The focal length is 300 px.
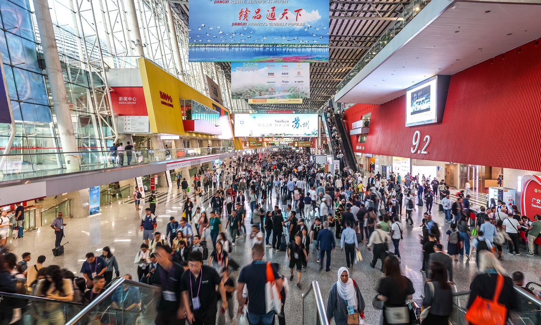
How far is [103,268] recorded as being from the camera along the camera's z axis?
5109mm

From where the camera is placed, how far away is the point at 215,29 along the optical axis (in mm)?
9766

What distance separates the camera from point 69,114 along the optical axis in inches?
467

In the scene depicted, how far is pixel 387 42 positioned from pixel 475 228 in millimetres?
8114

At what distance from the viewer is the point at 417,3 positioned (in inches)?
393

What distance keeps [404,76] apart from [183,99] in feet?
54.9

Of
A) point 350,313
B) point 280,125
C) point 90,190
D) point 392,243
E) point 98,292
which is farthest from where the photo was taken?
point 280,125

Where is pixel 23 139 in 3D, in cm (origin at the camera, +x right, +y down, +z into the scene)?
(-1047, -98, 1264)

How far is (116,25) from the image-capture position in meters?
21.8

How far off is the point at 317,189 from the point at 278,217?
565 cm

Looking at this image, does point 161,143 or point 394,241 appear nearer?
point 394,241

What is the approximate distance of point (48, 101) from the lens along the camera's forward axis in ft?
46.1

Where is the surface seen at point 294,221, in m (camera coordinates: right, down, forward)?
(0.59, 1.49, 7.48)

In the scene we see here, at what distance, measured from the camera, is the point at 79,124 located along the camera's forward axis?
54.8ft

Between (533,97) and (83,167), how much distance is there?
1481 cm

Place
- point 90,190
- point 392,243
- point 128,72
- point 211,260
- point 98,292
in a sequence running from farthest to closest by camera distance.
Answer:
point 128,72, point 90,190, point 392,243, point 211,260, point 98,292

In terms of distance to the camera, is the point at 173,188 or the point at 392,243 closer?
the point at 392,243

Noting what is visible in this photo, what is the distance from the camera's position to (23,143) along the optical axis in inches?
499

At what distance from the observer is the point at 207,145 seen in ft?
122

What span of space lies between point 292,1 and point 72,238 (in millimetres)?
10842

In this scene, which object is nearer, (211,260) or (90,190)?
(211,260)

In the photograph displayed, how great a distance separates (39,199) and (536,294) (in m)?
16.3

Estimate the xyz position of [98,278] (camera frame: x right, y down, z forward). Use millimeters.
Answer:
(-2525, 1700, 4363)
